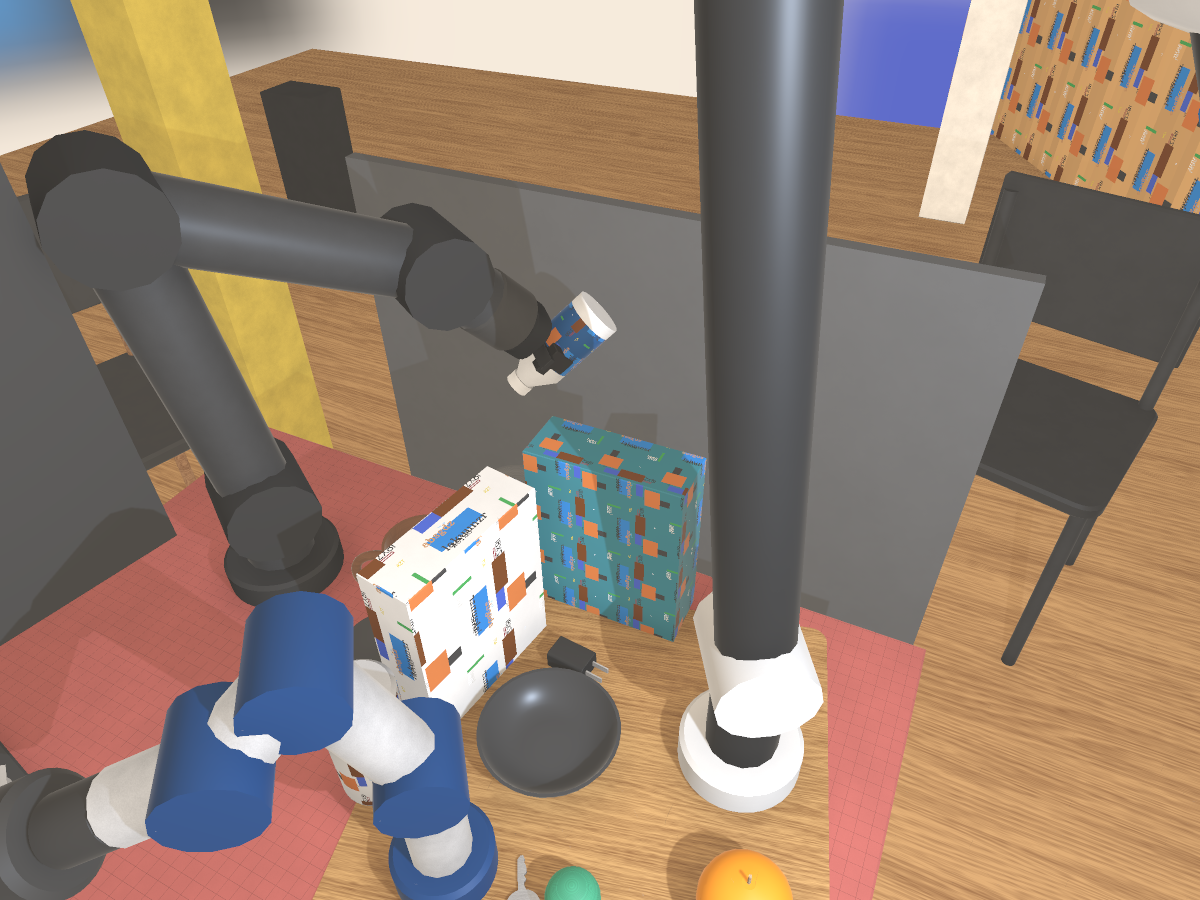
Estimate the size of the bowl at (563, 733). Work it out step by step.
True size ≈ 12.7 cm
Edge pixels: (476, 733), (620, 733)
Size in the image = 620 − 476 = 144 px
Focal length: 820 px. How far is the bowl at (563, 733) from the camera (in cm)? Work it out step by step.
Distance from the camera = focal length × true size / size in the image = 820 × 12.7 / 144 = 72.3 cm
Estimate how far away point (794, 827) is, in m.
0.68
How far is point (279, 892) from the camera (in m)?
0.65
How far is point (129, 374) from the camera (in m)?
1.82
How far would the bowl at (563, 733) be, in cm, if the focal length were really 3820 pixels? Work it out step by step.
Distance from the camera = focal length × true size / size in the image = 3820 × 12.7 / 144 = 336.9 cm
